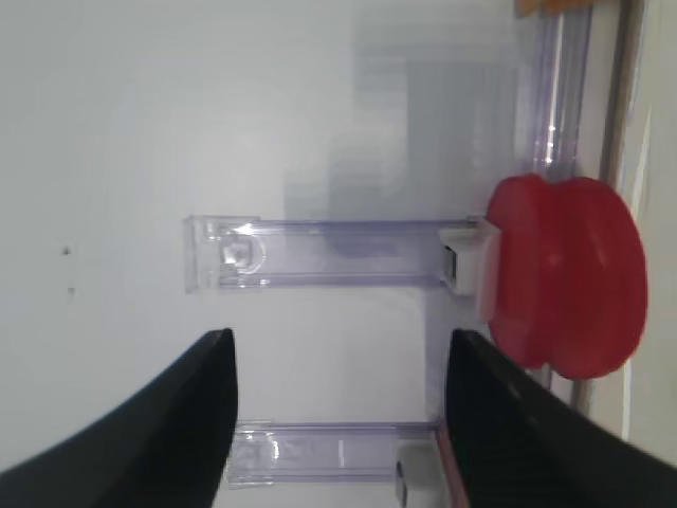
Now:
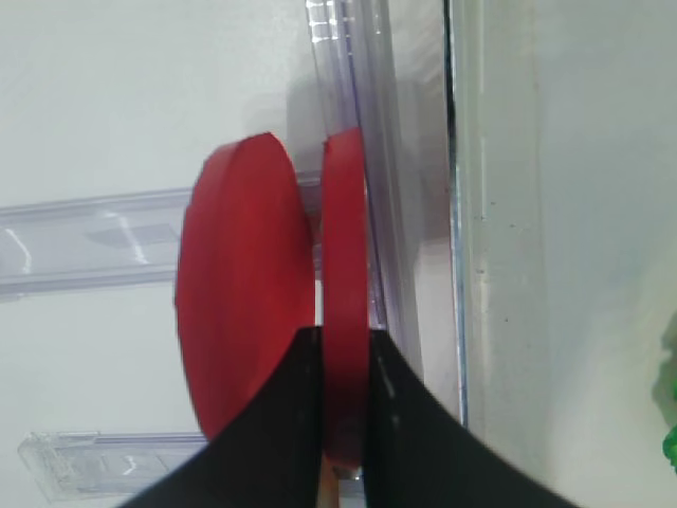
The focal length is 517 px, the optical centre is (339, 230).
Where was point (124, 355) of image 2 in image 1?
[321, 346]
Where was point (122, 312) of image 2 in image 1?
[332, 310]
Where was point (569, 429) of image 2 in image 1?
[641, 423]
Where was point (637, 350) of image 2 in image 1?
out of view
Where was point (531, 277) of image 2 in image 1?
hidden
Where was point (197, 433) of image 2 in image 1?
[357, 423]
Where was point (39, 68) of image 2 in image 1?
[342, 131]
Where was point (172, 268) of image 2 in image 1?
[384, 276]
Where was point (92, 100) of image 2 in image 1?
[369, 154]
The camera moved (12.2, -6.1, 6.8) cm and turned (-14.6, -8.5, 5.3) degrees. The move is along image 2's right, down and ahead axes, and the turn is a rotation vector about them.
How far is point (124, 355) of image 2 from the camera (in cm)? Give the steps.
Same point in image 1: (321, 346)
Lens distortion: small
With the camera's turn undone = (321, 346) rotated by (14.6, 8.5, -5.3) degrees = (402, 210)
Parallax in x = 402 - 124 = 278 px
Pixels from centre = 402 - 339 = 63 px
Depth = (focal length * move right - pixels from centre * move ahead) / parallax = (517 * 12.2 - 63 * 6.8) / 278 = (6307.4 - 428.4) / 278 = 5879 / 278 = 21.1 cm
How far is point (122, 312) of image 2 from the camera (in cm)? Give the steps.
Same point in image 1: (332, 310)
Lens distortion: small
With the camera's turn undone = (332, 310) rotated by (14.6, 8.5, -5.3) degrees = (411, 174)
Parallax in x = 411 - 122 = 289 px
Pixels from centre = 411 - 339 = 72 px
Depth = (focal length * move right - pixels from centre * move ahead) / parallax = (517 * 12.2 - 72 * 6.8) / 289 = (6307.4 - 489.6) / 289 = 5817.8 / 289 = 20.1 cm
